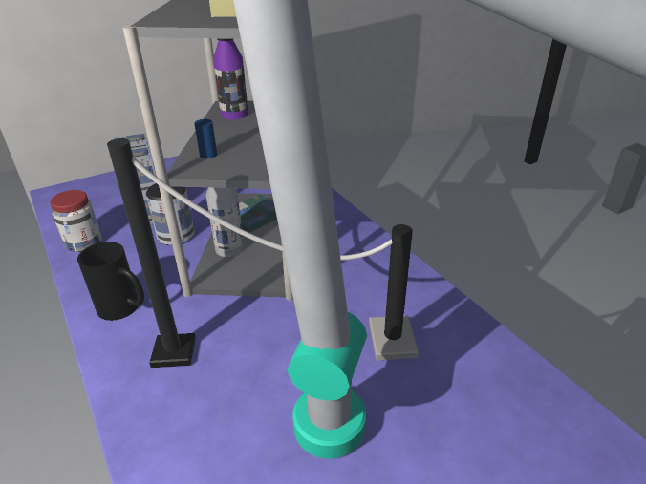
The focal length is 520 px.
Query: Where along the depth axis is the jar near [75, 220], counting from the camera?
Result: 97.3 cm
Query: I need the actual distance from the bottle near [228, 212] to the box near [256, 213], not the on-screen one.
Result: 13.2 cm
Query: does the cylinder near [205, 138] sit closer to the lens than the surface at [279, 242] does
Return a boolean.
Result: true
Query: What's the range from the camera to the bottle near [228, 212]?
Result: 92.3 cm
